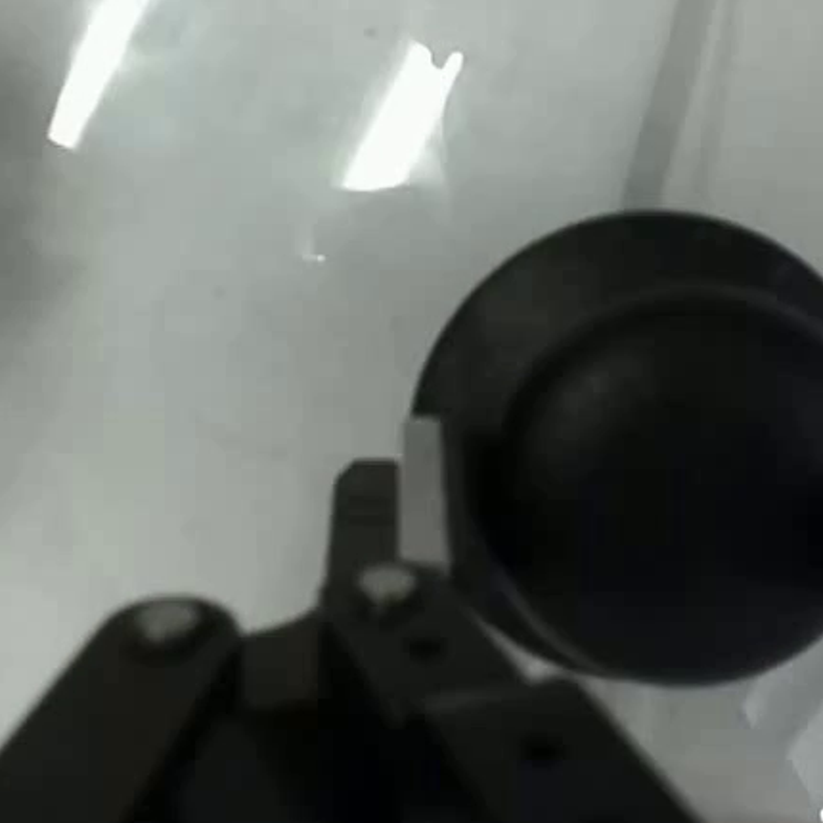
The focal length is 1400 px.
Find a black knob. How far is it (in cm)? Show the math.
Location: (688, 481)
Edges: (625, 680), (674, 214)
Size in the image = √((674 − 625)² + (680 − 214)²) = 469 px
True size ≈ 5.3 cm
Distance = focal length × true size / size in the image = 1400 × 5.3 / 469 = 15.8 cm
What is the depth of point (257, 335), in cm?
19.7
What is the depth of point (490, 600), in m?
0.156
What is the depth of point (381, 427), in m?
0.199
